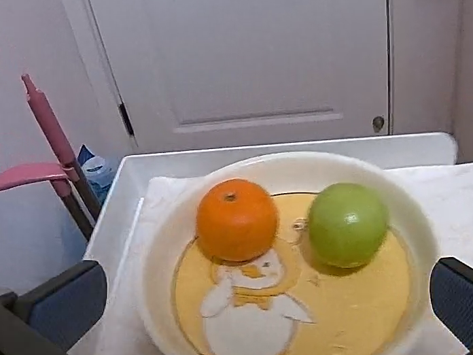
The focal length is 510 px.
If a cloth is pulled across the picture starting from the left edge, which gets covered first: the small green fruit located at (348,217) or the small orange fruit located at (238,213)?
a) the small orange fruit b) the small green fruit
a
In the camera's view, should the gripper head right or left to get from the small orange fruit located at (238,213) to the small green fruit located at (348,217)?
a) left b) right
b
